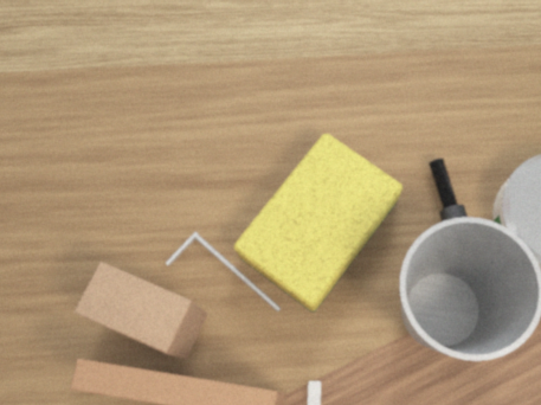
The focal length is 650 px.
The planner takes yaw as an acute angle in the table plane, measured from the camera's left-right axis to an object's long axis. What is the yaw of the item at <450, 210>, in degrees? ~77°.
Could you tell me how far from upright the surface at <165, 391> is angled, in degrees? ~90°.
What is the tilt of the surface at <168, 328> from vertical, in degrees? ~89°.
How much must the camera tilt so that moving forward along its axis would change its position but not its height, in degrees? ~72°.
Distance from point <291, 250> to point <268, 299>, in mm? ~44 millimetres.
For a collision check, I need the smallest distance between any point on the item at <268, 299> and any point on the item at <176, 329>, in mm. ~19 millimetres.
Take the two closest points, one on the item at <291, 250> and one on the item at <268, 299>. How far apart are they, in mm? ~7 millimetres.
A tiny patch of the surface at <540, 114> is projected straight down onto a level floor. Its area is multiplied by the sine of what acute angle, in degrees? ~90°.
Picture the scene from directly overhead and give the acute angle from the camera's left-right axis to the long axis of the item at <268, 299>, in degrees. ~42°.
